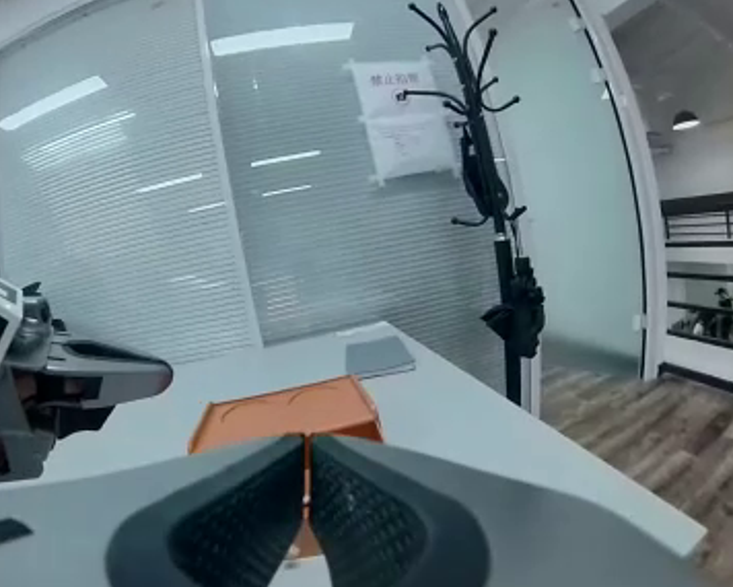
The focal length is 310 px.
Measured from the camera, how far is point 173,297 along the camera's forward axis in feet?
3.145

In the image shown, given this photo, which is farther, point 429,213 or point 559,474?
point 429,213

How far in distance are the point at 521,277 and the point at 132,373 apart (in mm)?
905

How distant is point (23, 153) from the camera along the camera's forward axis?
739mm

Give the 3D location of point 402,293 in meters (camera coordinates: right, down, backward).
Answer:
(0.133, 0.001, -1.155)

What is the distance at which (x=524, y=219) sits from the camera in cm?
124.5

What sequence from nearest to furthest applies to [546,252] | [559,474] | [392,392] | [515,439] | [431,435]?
[559,474]
[515,439]
[431,435]
[392,392]
[546,252]

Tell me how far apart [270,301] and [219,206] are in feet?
1.252

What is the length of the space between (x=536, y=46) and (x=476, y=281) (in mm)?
1292

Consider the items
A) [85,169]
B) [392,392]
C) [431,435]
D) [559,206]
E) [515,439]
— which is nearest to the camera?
[515,439]

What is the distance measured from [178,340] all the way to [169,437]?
58.4cm

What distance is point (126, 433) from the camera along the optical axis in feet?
1.627

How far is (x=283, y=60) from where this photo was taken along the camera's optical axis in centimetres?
96.6

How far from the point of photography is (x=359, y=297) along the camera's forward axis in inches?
44.14

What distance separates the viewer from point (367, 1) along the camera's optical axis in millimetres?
1009

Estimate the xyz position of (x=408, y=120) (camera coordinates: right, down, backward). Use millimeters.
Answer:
(176, -643, -1085)

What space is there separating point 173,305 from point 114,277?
0.865ft

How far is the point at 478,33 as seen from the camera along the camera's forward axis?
3.761 ft

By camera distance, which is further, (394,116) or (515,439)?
(394,116)

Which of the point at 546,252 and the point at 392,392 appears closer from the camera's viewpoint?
the point at 392,392

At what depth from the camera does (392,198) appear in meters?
1.110

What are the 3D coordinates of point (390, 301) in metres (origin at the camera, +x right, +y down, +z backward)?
(0.087, 0.030, -1.148)

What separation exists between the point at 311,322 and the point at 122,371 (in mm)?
906
